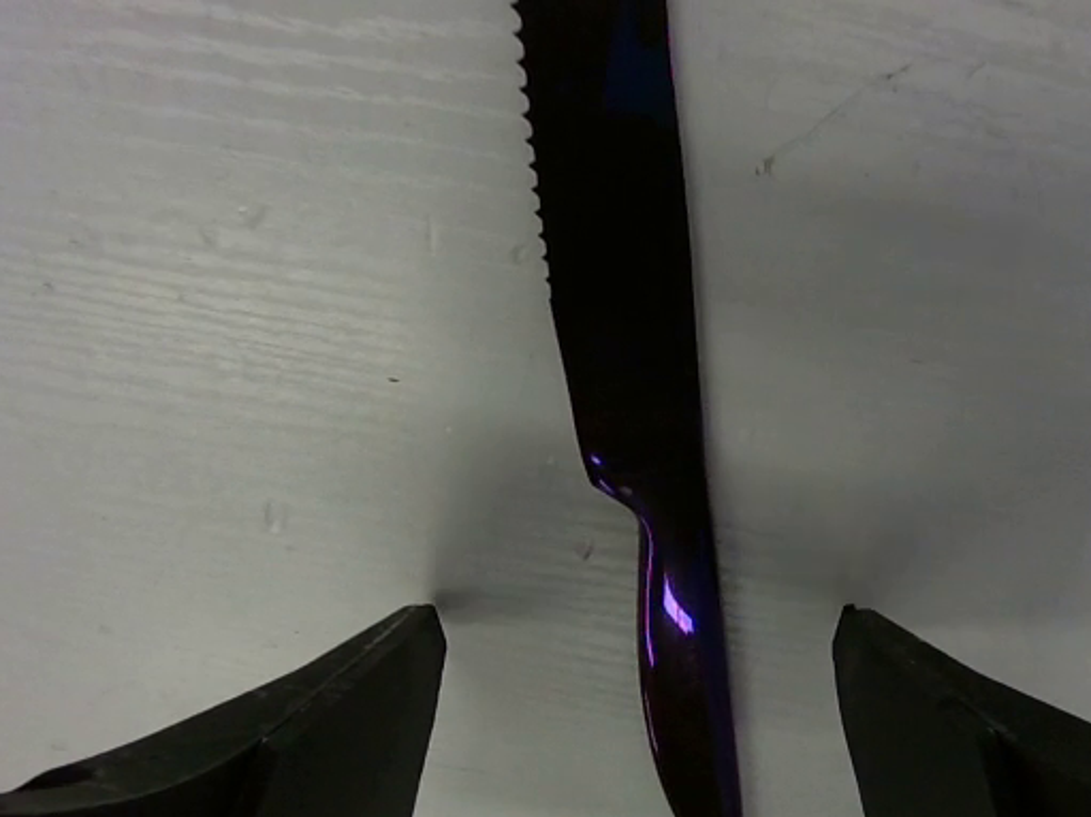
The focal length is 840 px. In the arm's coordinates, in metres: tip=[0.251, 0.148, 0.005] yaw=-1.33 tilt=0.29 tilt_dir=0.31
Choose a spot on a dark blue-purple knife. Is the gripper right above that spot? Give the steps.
Dark blue-purple knife: at (637, 408)
Where the gripper would land: (633, 624)
Offset right in the picture ≈ 0.001 m
Offset up in the picture ≈ 0.043 m
Picture right, in the arm's axes = (cos(yaw), sin(yaw)) = (cos(-1.33), sin(-1.33)) = (0.238, -0.971)
Picture up, in the arm's axes = (-sin(yaw), cos(yaw)) = (0.971, 0.238)
Move = offset right × picture right + offset up × picture up = 0.001 × (0.238, -0.971) + 0.043 × (0.971, 0.238) = (0.042, 0.009) m
New position = tip + move = (0.251, 0.148) + (0.042, 0.009) = (0.293, 0.157) m
Length of the move = √(0.042² + 0.009²) = 0.043 m
Lined up (within 0.02 m)? 0.043 ≥ 0.02, so no
